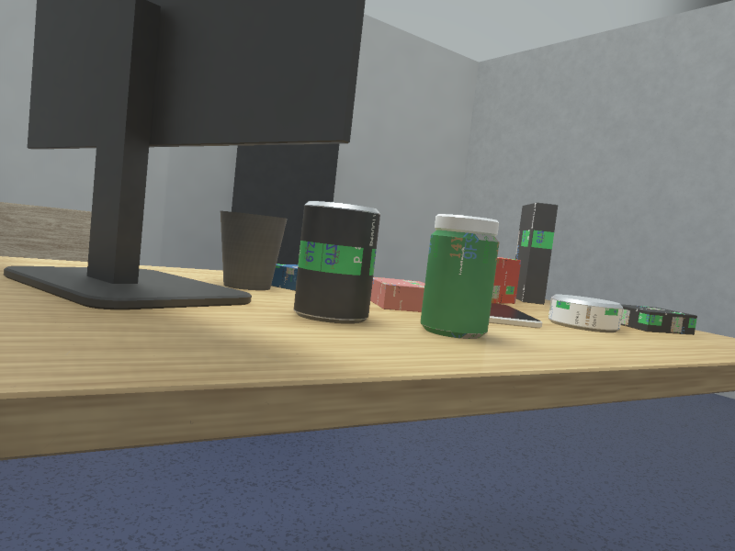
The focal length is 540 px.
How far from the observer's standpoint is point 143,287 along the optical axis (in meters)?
0.520

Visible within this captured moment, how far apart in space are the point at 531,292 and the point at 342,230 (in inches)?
20.93

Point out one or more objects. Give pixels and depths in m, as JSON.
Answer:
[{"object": "jar", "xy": [460, 276], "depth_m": 0.487}, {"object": "monitor", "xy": [177, 101], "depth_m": 0.506}, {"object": "box", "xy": [398, 294], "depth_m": 0.639}, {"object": "can", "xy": [336, 262], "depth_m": 0.494}]

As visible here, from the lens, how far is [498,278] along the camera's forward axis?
84.6cm

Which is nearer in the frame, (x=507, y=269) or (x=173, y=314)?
(x=173, y=314)

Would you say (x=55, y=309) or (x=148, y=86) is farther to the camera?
(x=148, y=86)

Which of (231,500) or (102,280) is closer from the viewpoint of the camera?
(102,280)

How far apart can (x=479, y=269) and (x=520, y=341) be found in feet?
0.290

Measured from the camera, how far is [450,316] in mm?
491

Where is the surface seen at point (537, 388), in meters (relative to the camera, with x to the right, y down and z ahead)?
(0.125, 0.083, 0.397)

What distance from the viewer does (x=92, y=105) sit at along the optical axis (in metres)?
0.609

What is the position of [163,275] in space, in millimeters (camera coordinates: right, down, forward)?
(-238, 1, 635)

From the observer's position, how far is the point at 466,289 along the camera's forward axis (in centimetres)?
48.8

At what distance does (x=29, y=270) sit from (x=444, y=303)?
41.8 cm

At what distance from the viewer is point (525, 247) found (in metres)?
0.953

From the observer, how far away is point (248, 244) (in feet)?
2.167

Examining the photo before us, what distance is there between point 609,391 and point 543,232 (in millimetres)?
514

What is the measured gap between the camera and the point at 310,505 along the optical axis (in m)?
1.489
